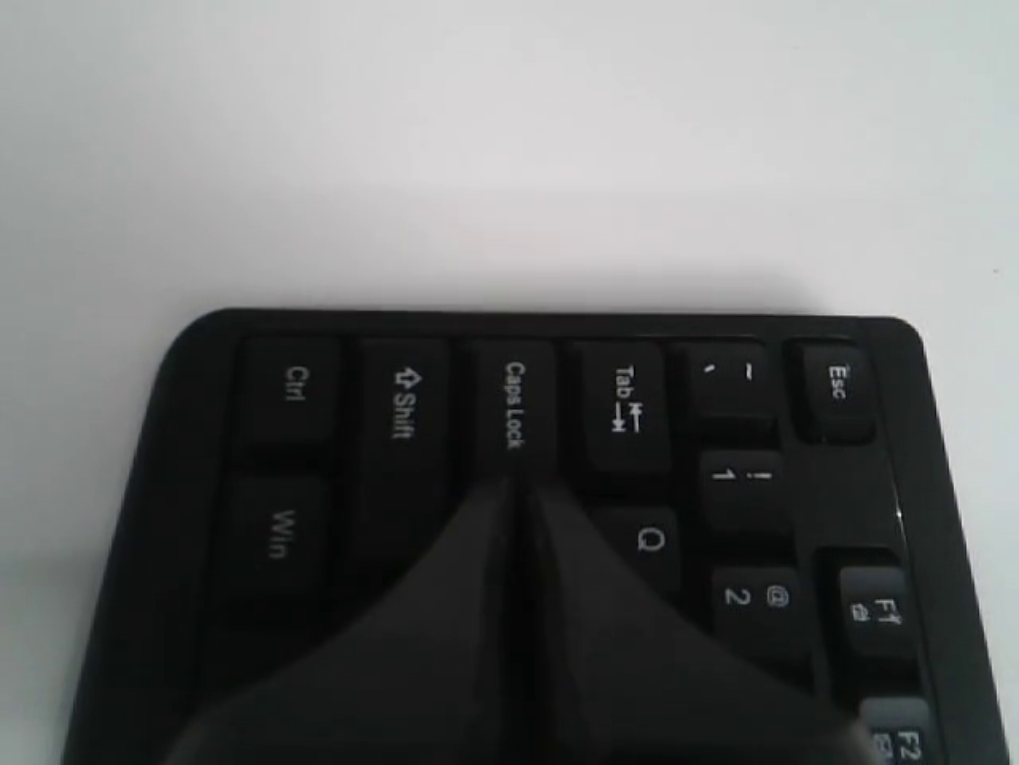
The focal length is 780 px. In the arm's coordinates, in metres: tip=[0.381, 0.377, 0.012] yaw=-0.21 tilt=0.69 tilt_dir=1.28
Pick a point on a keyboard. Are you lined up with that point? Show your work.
Keyboard: pixel (752, 458)
Where the gripper would land if it went straight down: (505, 577)
Error right in the picture ≈ 0.040 m
Error up in the picture ≈ 0.020 m
Picture right, in the arm's axes = (cos(yaw), sin(yaw)) = (cos(-0.21), sin(-0.21)) = (0.978, -0.208)
Picture up, in the arm's axes = (-sin(yaw), cos(yaw)) = (0.208, 0.978)
Move = error right × picture right + error up × picture up = 0.040 × (0.978, -0.208) + 0.020 × (0.208, 0.978) = (0.043, 0.011) m
Target = tip + move = (0.381, 0.377) + (0.043, 0.011) = (0.424, 0.388) m
Length of the move = √(0.043² + 0.011²) = 0.044 m
Lined up (within 0.02 m)? 0.044 ≥ 0.02, so no
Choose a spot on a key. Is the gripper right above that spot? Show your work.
Key: pixel (515, 373)
Where the gripper would land if it went straight down: (505, 577)
Error right in the picture ≈ 0.000 m
Error up in the picture ≈ 0.033 m
Picture right, in the arm's axes = (cos(yaw), sin(yaw)) = (cos(-0.21), sin(-0.21)) = (0.978, -0.208)
Picture up, in the arm's axes = (-sin(yaw), cos(yaw)) = (0.208, 0.978)
Move = error right × picture right + error up × picture up = 0.000 × (0.978, -0.208) + 0.033 × (0.208, 0.978) = (0.007, 0.032) m
Target = tip + move = (0.381, 0.377) + (0.007, 0.032) = (0.388, 0.409) m
Length of the move = √(0.007² + 0.032²) = 0.033 m
Lined up (within 0.02 m)? 0.033 ≥ 0.02, so no
